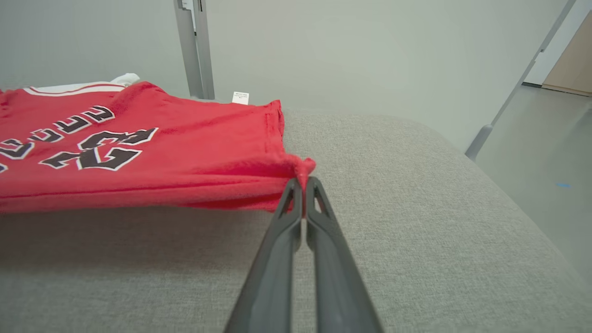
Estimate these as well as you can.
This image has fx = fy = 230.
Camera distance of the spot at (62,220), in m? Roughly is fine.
Approximately 0.17 meters.

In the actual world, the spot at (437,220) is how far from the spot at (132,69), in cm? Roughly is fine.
About 81 centimeters apart.

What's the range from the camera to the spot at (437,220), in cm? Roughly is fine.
I'd say 23 centimeters.

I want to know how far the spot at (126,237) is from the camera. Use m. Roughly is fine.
0.17 meters.

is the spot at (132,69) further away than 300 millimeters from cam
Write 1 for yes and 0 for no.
1

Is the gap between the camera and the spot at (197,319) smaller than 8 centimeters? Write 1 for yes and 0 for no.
0

